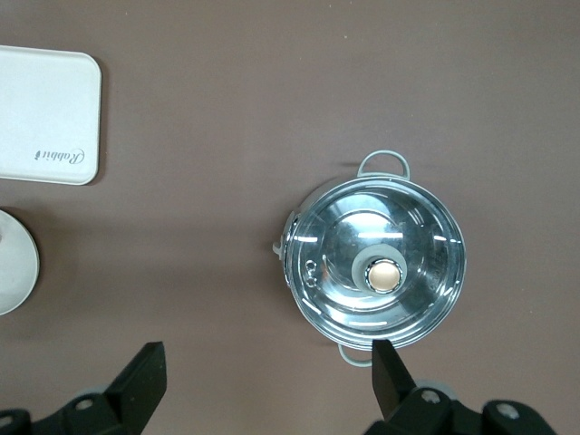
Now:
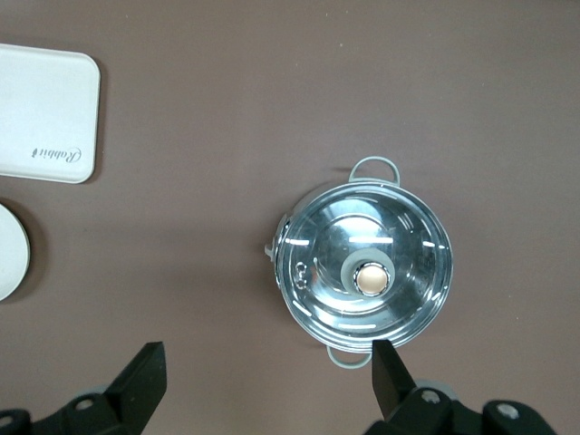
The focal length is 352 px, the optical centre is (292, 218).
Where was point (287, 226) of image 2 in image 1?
[295, 223]
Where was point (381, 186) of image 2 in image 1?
[390, 180]
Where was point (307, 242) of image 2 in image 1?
[316, 239]
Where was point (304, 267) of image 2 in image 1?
[313, 265]
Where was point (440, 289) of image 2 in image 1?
[453, 284]
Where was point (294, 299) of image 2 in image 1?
[304, 297]
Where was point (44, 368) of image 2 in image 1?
[54, 371]
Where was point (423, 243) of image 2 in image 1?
[434, 237]
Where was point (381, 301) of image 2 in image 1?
[393, 297]
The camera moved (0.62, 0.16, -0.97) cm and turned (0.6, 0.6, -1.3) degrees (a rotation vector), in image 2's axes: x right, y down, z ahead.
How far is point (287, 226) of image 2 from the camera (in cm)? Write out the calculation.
Same point in image 1: (295, 223)
Lens distortion: small
Without the rotation = (295, 223) rotated by (-0.6, -0.6, 1.3) degrees = (291, 227)
Parallax in x = 291 − 287 = 4 px, too small to triangulate
Estimated depth ≈ 50.5 cm
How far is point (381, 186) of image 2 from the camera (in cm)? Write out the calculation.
Same point in image 1: (390, 180)
Lens distortion: small
Without the rotation = (390, 180) rotated by (-0.6, -0.6, 1.3) degrees = (387, 186)
Parallax in x = 387 − 381 = 6 px, too small to triangulate
Estimated depth ≈ 48.5 cm
